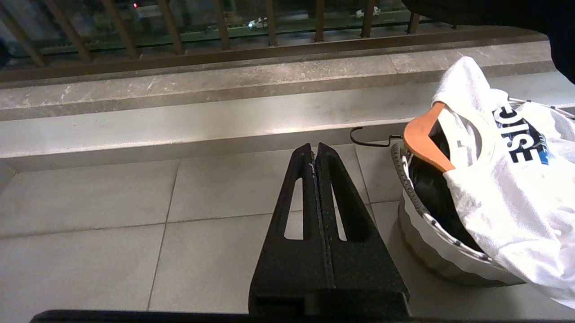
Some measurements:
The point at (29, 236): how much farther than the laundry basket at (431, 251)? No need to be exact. Approximately 254 millimeters
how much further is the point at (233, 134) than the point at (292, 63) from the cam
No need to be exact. Approximately 120 millimeters
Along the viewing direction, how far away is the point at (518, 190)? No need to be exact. Approximately 454 millimeters
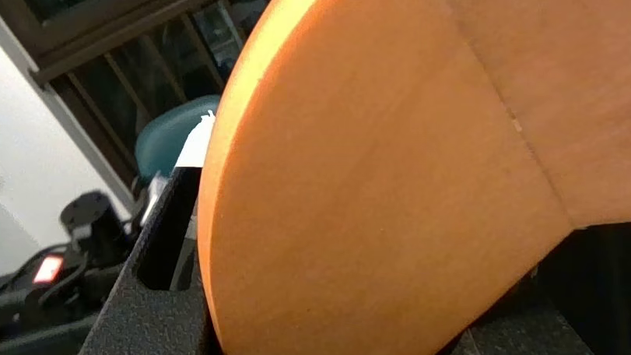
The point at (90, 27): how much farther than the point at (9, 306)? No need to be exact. Approximately 836 millimeters
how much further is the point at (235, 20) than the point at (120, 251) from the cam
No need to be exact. Approximately 930 millimeters
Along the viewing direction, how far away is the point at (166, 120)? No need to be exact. Approximately 1413 millimeters
